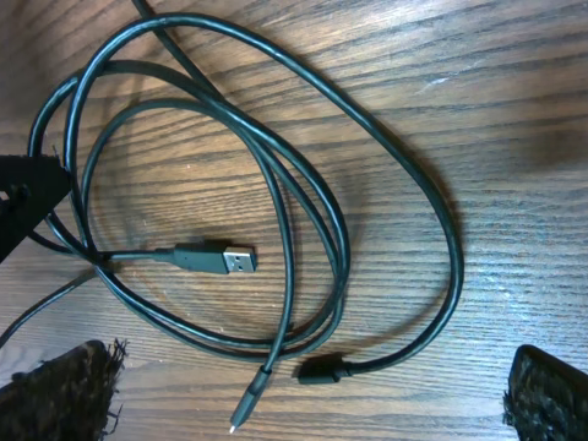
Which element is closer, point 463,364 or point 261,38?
point 261,38

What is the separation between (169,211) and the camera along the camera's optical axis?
7.81 inches

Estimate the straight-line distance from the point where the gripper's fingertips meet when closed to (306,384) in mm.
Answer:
119

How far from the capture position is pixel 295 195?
157 millimetres

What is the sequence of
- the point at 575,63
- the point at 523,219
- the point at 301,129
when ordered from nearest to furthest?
the point at 575,63
the point at 523,219
the point at 301,129

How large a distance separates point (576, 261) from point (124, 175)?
19.6cm

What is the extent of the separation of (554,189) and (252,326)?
15.0 centimetres

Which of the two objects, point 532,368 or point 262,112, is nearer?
point 532,368

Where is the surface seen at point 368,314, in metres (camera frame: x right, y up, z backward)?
(0.032, -0.041, -0.171)

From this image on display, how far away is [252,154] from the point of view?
6.37 inches

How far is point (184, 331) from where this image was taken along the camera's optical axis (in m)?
0.233

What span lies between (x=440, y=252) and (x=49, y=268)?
25.0 centimetres

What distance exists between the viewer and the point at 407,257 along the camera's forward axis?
151 millimetres

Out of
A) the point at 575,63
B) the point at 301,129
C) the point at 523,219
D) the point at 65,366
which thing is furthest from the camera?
the point at 301,129

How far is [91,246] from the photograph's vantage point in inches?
8.92

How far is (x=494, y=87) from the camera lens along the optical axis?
0.377 ft

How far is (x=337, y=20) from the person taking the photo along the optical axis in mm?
127

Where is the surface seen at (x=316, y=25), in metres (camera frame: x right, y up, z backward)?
(0.008, 0.065, -0.130)

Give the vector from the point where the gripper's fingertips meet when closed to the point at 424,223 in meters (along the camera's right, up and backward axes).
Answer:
(0.042, 0.033, -0.048)

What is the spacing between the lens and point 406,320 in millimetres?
164

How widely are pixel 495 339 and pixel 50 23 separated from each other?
0.231 m

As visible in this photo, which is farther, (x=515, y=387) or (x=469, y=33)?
(x=469, y=33)

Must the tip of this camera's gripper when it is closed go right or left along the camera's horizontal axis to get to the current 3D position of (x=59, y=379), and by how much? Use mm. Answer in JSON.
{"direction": "left", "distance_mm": 49}

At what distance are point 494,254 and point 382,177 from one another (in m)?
0.048

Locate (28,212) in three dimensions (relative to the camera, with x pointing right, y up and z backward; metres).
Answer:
(-0.101, 0.003, -0.158)

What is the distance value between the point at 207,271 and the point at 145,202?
0.155 ft

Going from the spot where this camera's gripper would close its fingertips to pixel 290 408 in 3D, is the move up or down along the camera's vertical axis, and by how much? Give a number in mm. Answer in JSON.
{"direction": "down", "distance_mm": 71}
